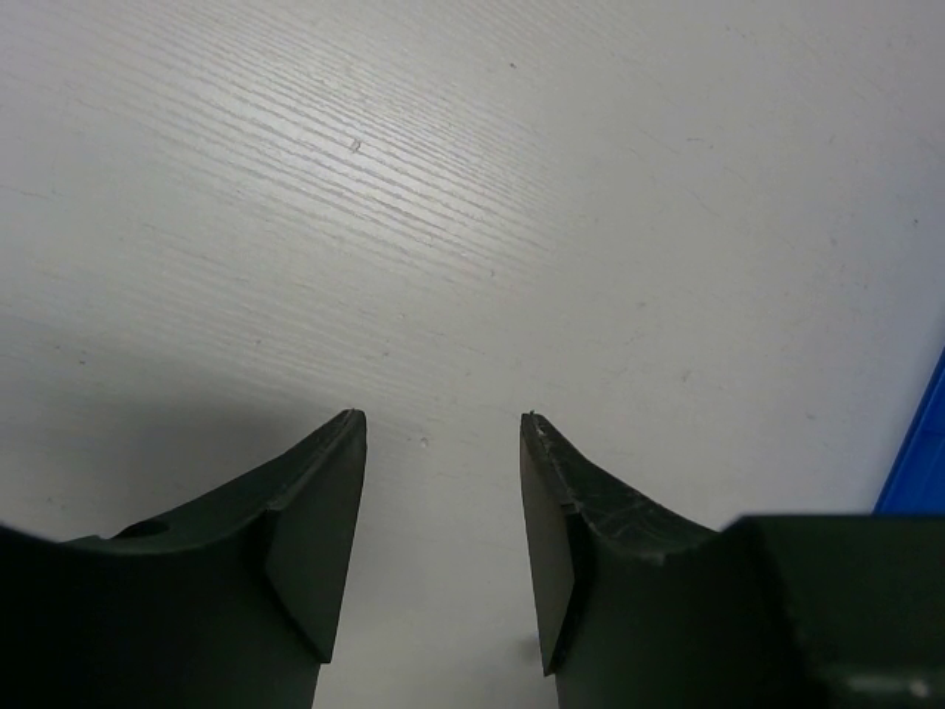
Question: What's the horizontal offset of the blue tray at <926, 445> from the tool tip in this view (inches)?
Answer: right 12.1

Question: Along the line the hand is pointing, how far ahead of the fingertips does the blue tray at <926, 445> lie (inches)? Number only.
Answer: 4.5

